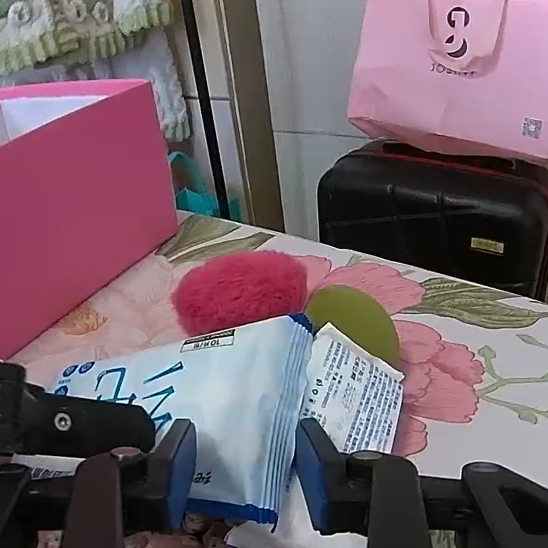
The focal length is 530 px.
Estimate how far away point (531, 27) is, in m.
0.563
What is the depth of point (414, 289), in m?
0.281
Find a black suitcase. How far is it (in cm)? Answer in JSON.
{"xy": [482, 220], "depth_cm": 65.0}
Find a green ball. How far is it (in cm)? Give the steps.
Pixel: (355, 313)
Opposite edges: (310, 297), (398, 338)
Apparent size = sqrt((398 - 310)^2 + (338 - 297)^2) = 97 px
Real size: about 4.0 cm
Depth = focal length * real size / apparent size = 530 * 4.0 / 97 = 21.9 cm
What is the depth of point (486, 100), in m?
0.626
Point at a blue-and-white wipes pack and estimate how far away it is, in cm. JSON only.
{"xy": [240, 381], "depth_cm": 14.8}
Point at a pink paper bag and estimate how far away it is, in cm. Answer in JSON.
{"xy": [458, 68], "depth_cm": 64.1}
